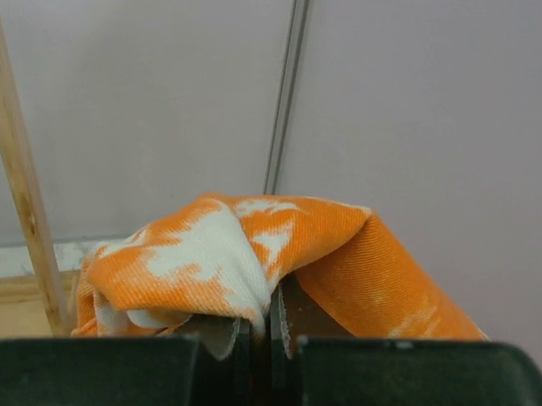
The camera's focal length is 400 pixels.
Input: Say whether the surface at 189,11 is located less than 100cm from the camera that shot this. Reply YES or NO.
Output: YES
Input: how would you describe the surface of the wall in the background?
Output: smooth and plain
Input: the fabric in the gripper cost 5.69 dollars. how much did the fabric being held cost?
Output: 5.69 dollars
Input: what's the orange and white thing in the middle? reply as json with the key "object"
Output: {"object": "cloth"}
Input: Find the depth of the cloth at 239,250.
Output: 9.4cm
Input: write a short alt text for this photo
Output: a gripper holds up a bunched piece of fabric in front of a plain grey wall.
